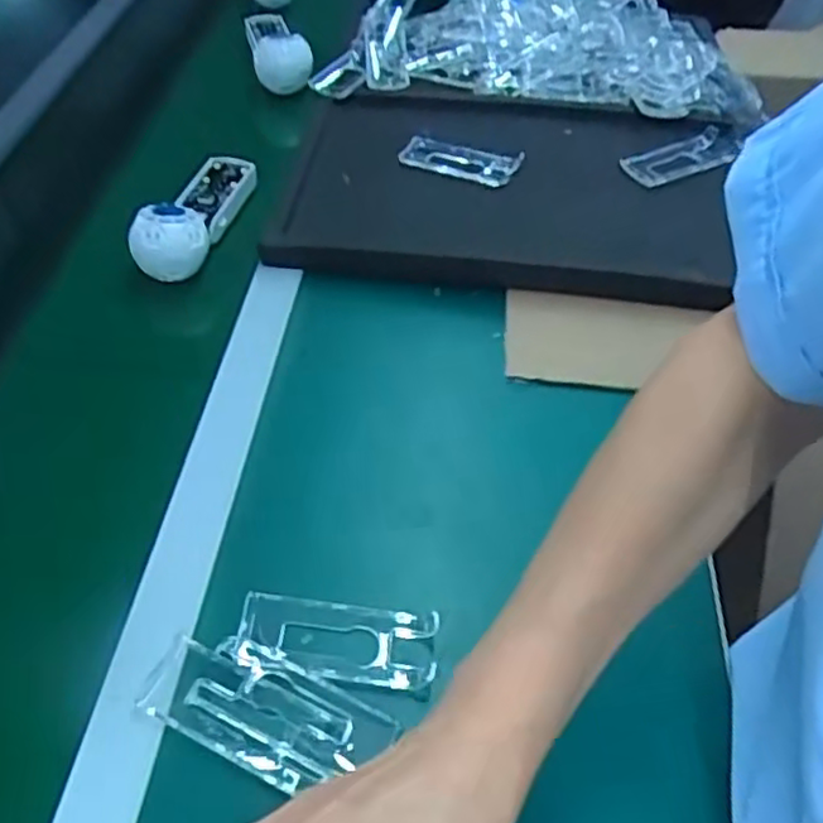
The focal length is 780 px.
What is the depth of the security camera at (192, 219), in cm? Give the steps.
Edge pixels: (230, 156), (145, 275)
Actual span ≈ 13.2 cm
Span in the image = √((230 − 145)² + (275 − 156)²) = 146 px
Depth = focal length × actual span / span in the image = 780 × 13.2 / 146 = 70.5 cm
